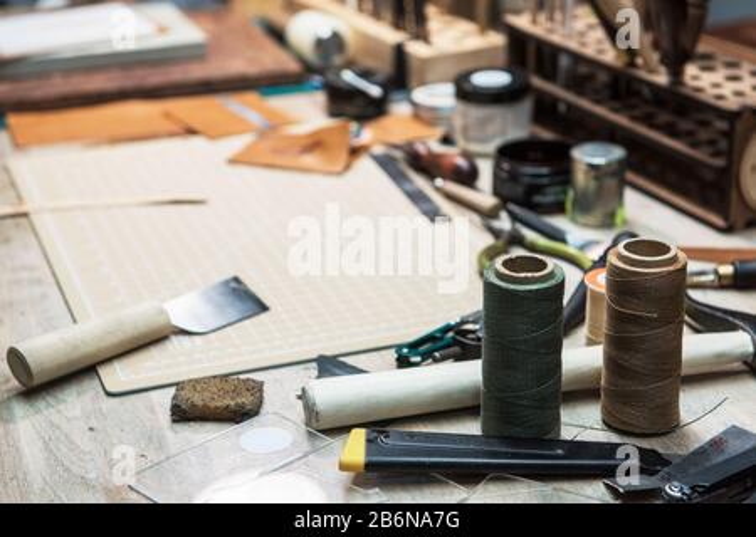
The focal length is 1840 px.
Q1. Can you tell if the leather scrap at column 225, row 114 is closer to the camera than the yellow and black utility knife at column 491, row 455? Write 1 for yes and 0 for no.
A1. 0

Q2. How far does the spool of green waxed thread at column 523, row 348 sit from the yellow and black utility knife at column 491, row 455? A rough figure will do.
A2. 55 mm

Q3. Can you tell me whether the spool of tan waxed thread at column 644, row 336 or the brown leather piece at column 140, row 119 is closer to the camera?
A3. The spool of tan waxed thread

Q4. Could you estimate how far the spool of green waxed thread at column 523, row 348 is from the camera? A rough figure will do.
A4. 889 mm

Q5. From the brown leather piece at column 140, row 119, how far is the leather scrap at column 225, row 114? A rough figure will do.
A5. 65 mm

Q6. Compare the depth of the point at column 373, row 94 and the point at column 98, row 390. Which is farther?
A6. The point at column 373, row 94

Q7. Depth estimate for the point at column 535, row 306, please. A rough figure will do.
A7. 880 mm

